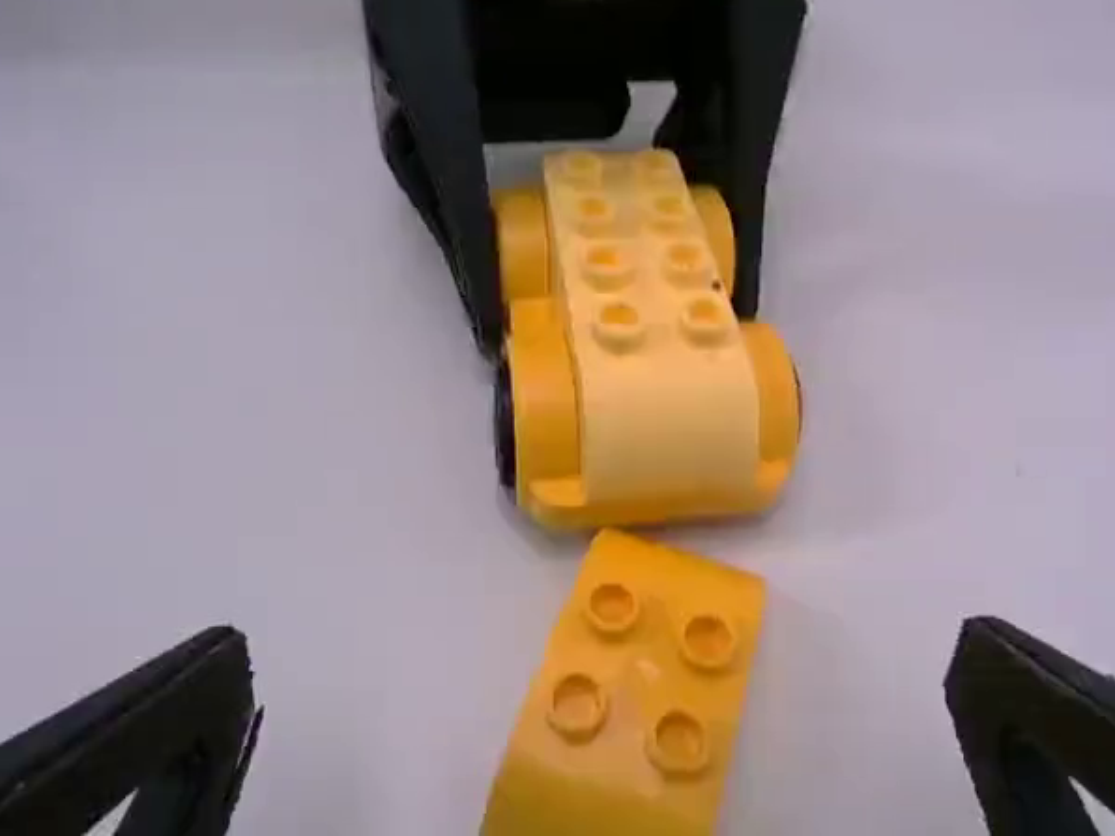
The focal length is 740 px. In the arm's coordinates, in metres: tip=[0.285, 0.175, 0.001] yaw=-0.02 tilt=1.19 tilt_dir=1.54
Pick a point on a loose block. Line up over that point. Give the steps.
Loose block: pixel (627, 689)
Spot straight below the gripper: (600, 729)
Gap right in the image ≈ 0.004 m
Gap up in the image ≈ 0.006 m
Image right, in the arm's axes = (cos(yaw), sin(yaw)) = (cos(-0.02), sin(-0.02)) = (1.000, -0.020)
Image up, in the arm's axes = (-sin(yaw), cos(yaw)) = (0.020, 1.000)
Move = gap right × image right + gap up × image up = 0.004 × (1.000, -0.020) + 0.006 × (0.020, 1.000) = (0.004, 0.006) m
Goal = tip + move = (0.285, 0.175) + (0.004, 0.006) = (0.289, 0.181) m
Distance to move = √(0.004² + 0.006²) = 0.007 m
Lined up already (within 0.02 m)? 0.007 < 0.02, so yes
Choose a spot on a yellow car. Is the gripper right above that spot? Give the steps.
Yellow car: pixel (665, 461)
Spot straight below the gripper: (600, 729)
Gap right in the image ≈ 0.012 m
Gap up in the image ≈ 0.045 m
Image right, in the arm's axes = (cos(yaw), sin(yaw)) = (cos(-0.02), sin(-0.02)) = (1.000, -0.020)
Image up, in the arm's axes = (-sin(yaw), cos(yaw)) = (0.020, 1.000)
Move = gap right × image right + gap up × image up = 0.012 × (1.000, -0.020) + 0.045 × (0.020, 1.000) = (0.013, 0.045) m
Goal = tip + move = (0.285, 0.175) + (0.013, 0.045) = (0.298, 0.220) m
Distance to move = √(0.013² + 0.045²) = 0.047 m
Lined up (within 0.02 m)? 0.047 ≥ 0.02, so no
